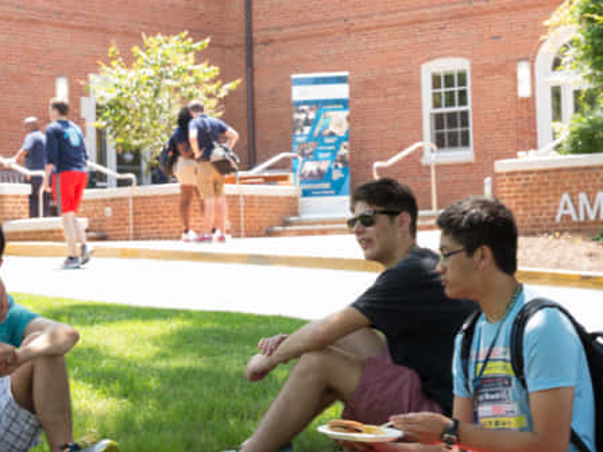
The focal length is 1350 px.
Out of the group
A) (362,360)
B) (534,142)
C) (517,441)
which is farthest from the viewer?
(534,142)

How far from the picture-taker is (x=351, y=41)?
26313mm

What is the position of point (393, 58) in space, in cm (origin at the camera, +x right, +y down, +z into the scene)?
(176, -321, 2577)

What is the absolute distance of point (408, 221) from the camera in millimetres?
5181

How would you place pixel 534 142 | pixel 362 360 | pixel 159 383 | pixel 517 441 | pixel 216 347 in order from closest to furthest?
1. pixel 517 441
2. pixel 362 360
3. pixel 159 383
4. pixel 216 347
5. pixel 534 142

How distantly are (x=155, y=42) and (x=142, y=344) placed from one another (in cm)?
1630

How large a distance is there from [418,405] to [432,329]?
29 cm

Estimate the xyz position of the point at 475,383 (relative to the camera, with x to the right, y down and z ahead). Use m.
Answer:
(0.56, 0.50, 4.35)

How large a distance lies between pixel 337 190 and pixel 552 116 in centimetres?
406

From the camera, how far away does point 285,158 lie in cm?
2686

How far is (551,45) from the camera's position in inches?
936

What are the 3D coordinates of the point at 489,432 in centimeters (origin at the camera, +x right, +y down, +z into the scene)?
(57, 62, 411)

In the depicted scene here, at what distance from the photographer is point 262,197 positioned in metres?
22.3

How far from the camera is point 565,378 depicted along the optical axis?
4.03 meters

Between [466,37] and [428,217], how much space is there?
13.8 feet

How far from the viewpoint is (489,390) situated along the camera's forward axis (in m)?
4.30

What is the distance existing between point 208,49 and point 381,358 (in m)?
23.2

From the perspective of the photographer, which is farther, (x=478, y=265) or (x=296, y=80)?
(x=296, y=80)

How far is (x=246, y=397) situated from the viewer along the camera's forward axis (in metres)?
7.17

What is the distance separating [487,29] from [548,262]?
1050 centimetres

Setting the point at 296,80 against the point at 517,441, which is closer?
the point at 517,441

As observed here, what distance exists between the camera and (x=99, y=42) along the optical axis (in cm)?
2611

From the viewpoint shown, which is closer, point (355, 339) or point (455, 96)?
point (355, 339)
